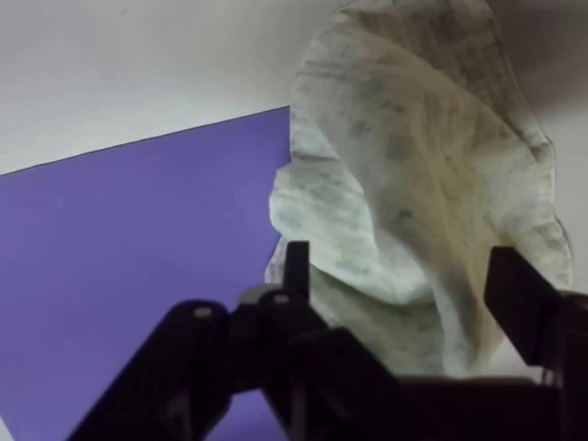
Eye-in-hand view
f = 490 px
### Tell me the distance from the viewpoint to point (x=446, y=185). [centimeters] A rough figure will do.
20cm

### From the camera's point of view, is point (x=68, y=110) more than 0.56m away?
no

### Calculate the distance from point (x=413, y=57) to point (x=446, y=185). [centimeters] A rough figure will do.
6cm

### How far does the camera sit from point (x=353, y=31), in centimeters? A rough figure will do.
22cm

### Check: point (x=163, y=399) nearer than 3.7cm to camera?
no

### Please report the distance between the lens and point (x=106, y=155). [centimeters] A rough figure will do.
27cm

